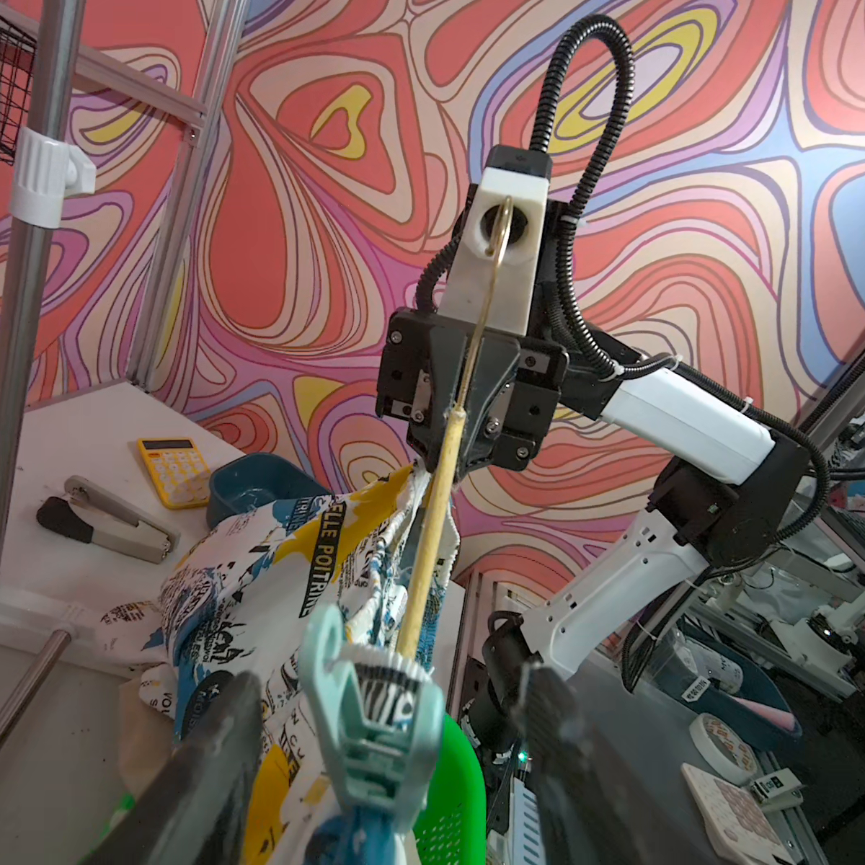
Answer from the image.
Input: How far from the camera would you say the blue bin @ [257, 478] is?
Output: 30.8 in from the camera.
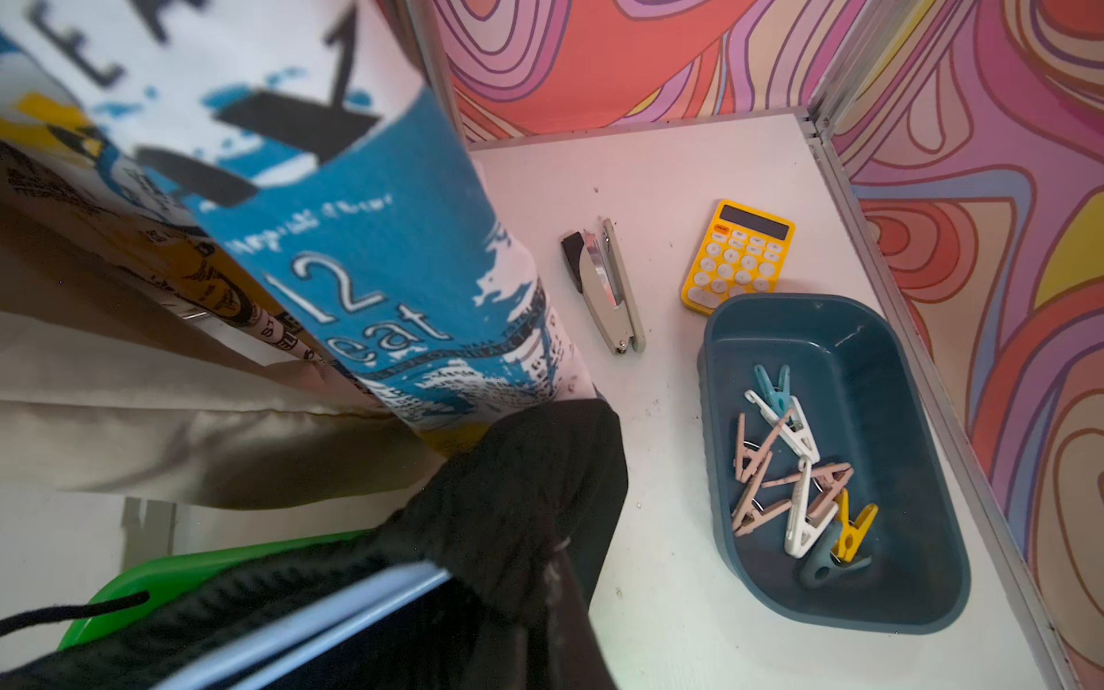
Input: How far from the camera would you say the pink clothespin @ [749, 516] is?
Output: 13.6 in from the camera.
